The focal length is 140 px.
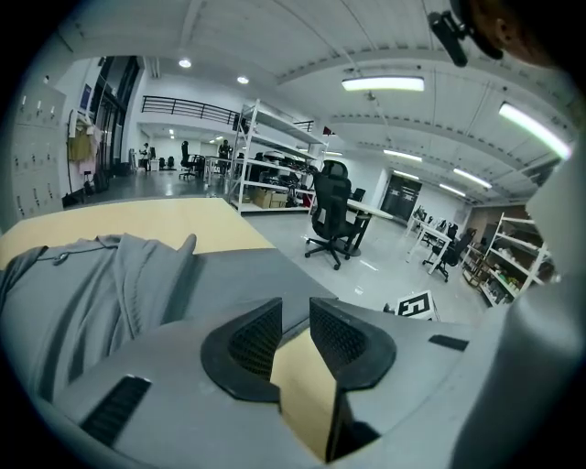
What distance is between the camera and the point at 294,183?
280.8 centimetres

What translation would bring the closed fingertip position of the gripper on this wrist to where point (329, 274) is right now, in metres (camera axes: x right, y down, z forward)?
(0.375, 0.408, 1.403)

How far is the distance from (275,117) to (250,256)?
2.59m

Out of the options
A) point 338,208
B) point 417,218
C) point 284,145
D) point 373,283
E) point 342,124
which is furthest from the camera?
point 417,218

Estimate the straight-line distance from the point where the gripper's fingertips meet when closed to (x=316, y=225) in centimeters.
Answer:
150.1

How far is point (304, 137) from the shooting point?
109.25 inches

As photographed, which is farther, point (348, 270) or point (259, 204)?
point (259, 204)

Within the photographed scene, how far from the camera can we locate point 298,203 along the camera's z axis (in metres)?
3.35

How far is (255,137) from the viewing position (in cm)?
192.8

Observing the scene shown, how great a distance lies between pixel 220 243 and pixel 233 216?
0.16 metres

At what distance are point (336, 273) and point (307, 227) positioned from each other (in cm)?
126.4

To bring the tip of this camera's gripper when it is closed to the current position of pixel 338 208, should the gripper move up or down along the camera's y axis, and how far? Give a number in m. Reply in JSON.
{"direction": "up", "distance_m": 0.301}

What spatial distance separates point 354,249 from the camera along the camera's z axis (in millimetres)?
2239

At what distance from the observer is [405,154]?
3123 millimetres

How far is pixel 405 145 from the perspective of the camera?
3.07m

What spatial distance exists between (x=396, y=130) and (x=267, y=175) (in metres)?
3.40

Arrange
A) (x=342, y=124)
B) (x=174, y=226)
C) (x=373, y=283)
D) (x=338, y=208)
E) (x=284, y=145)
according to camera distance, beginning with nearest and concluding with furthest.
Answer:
(x=174, y=226) → (x=338, y=208) → (x=373, y=283) → (x=284, y=145) → (x=342, y=124)

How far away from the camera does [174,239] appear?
23.8cm

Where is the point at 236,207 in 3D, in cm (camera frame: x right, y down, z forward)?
(-111.2, -50.0, 247.5)

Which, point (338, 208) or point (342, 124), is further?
point (342, 124)

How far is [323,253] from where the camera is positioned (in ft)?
6.27

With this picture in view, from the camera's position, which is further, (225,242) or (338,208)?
(338,208)

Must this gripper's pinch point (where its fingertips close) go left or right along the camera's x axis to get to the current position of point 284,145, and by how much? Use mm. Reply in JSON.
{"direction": "left", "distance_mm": 213}

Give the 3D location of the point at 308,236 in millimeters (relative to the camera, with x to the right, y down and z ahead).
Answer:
(209, 49, 2272)

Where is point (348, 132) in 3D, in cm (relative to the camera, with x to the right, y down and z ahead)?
(167.8, -322.9, 365.6)

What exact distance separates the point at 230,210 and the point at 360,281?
62.66 inches

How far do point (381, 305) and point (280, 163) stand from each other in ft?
8.91
